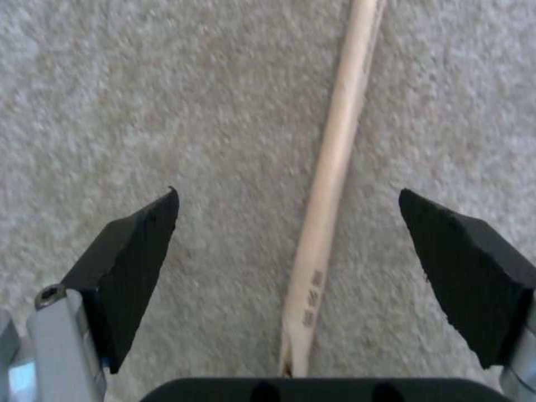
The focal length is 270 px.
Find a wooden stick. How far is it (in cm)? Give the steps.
Position in the image: (307, 281)
Endpoints: (313, 183), (341, 189)
Size in the image = √((341 - 313)² + (189 - 183)²) = 29 px
Real size ≈ 1.4 cm
Distance from the camera = focal length × real size / size in the image = 270 × 1.4 / 29 = 13.0 cm
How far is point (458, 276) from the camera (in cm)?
8.8
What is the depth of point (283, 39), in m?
0.146
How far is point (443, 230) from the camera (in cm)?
9.5
